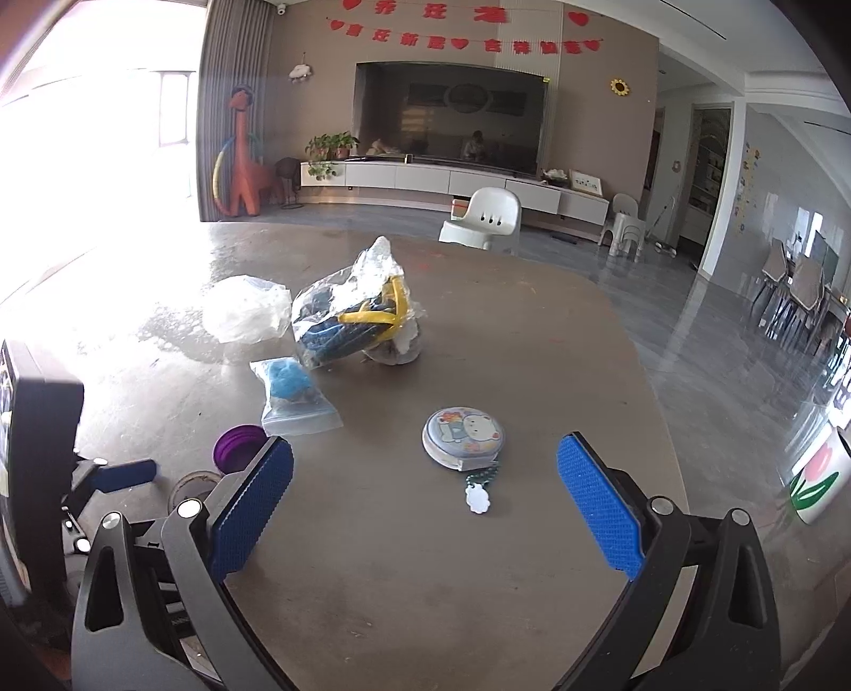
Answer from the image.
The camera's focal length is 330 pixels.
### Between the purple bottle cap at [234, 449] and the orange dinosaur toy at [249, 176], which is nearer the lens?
The purple bottle cap.

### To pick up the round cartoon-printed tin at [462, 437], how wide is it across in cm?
Approximately 6 centimeters.

